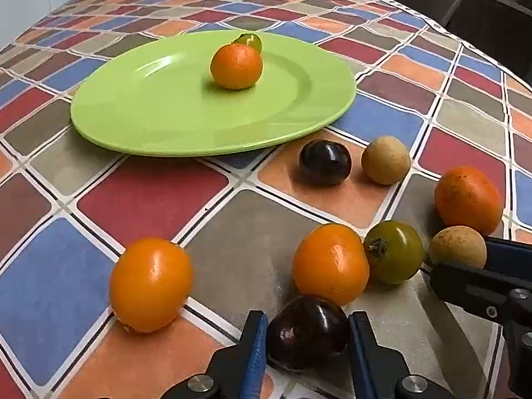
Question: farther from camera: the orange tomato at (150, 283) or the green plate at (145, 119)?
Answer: green plate

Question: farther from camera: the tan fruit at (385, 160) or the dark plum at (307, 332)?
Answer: tan fruit

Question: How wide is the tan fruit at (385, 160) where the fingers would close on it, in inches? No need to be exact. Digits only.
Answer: 1

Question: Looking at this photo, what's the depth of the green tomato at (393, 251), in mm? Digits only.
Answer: 135

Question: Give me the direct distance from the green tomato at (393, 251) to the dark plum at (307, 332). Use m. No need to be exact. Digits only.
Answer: 0.05

